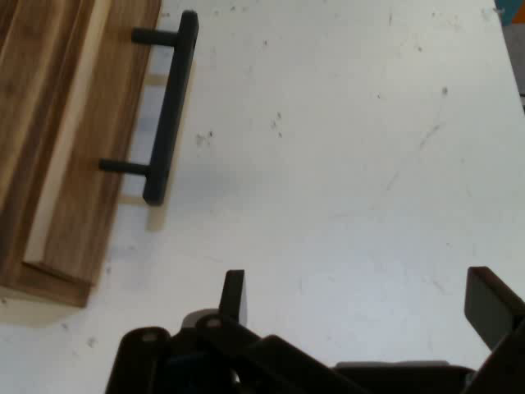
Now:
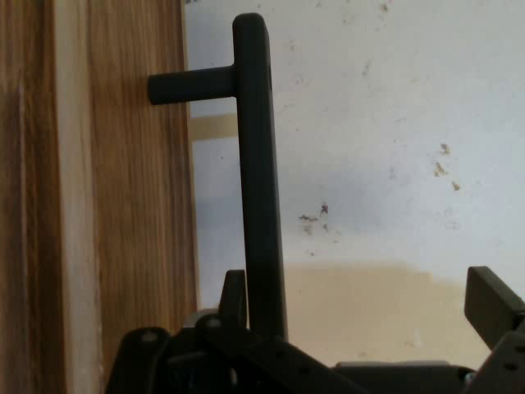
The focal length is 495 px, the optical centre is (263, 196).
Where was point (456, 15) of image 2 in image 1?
[299, 55]
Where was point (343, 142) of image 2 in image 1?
[228, 102]
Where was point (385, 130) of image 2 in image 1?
[251, 101]
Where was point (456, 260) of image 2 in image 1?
[272, 170]
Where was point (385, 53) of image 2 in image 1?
[261, 65]
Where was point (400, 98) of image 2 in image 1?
[263, 87]
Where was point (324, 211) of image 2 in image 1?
[209, 135]
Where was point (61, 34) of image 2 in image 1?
out of view
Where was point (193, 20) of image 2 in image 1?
[163, 26]
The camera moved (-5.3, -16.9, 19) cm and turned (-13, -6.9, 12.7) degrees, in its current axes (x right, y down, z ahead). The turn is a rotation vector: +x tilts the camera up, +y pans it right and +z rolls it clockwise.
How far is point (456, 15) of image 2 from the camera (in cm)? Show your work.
Same point in image 1: (299, 55)
Lens distortion: small
Without the rotation = (299, 55) rotated by (13, 6.9, -12.7) degrees = (317, -92)
Parallax in x = 317 - 456 = -139 px
Pixels from centre = 317 - 263 = 54 px
Depth = (focal length × move right - pixels from centre × move ahead) / parallax = (495 × (-5.3) - 54 × 19) / (-139) = (-2623.5 - 1026) / (-139) = -3649.5 / (-139) = 26.3 cm
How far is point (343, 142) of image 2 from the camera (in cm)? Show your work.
Same point in image 1: (228, 102)
Lens distortion: small
Without the rotation = (228, 102) rotated by (13, 6.9, -12.7) degrees = (253, -16)
Parallax in y = -16 - 142 = -158 px
Pixels from centre = -16 - 196 = -212 px
Depth = (focal length × move down - pixels from centre × move ahead) / parallax = (495 × (-16.9) - (-212) × 19) / (-158) = (-8365.5 - (-4028)) / (-158) = -4337.5 / (-158) = 27.5 cm
